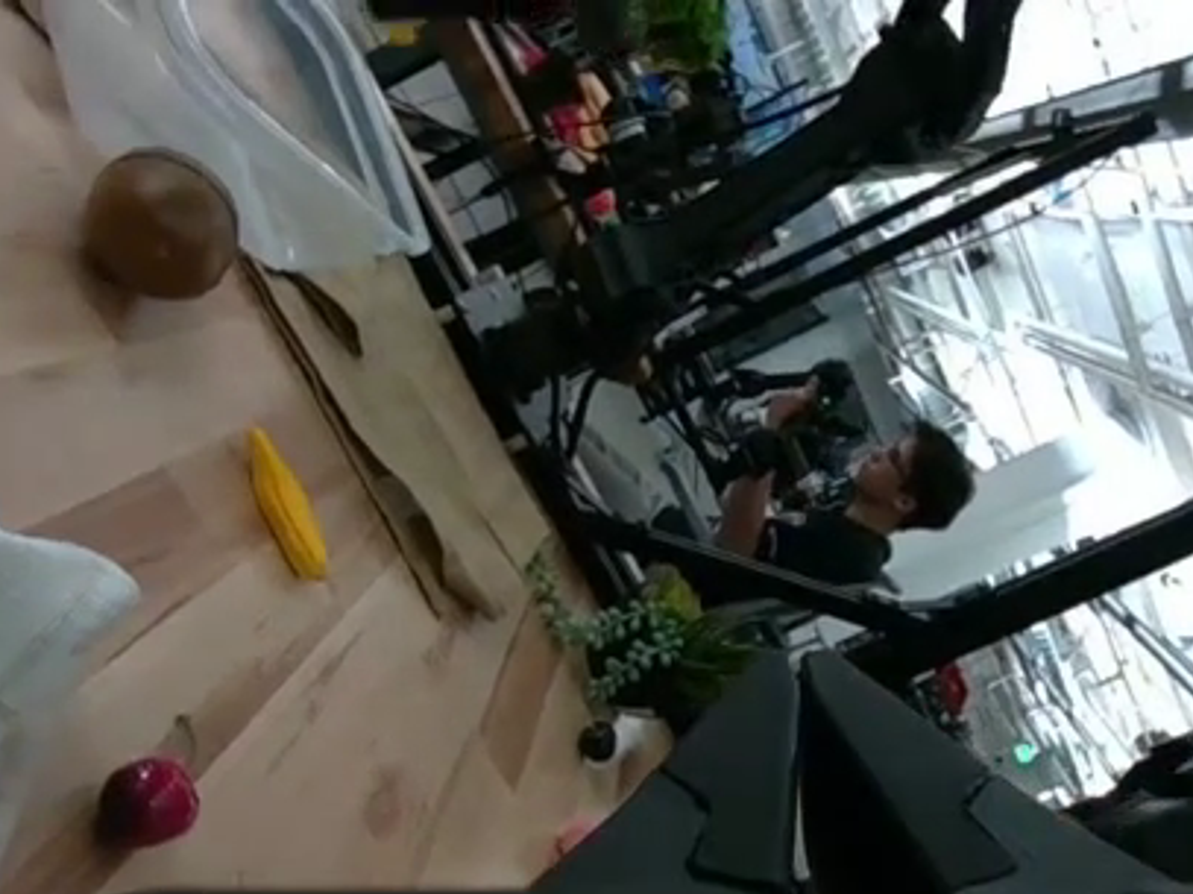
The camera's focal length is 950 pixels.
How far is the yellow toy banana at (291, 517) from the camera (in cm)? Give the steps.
Actual size ≈ 6.6 cm
Opposite edges: (250, 434), (322, 578)
Size in the image = √((322 − 250)² + (578 − 434)²) = 161 px
Distance from the camera = focal length × actual size ÷ size in the image = 950 × 6.6 ÷ 161 = 38.9 cm
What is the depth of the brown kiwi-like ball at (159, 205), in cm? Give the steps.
Actual size ≈ 5.4 cm
Opposite edges: (159, 150), (159, 297)
Size in the image = 297 − 150 = 147 px
Distance from the camera = focal length × actual size ÷ size in the image = 950 × 5.4 ÷ 147 = 34.9 cm
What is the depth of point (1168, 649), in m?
4.303
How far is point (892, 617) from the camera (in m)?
0.797
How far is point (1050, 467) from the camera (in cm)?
431.8
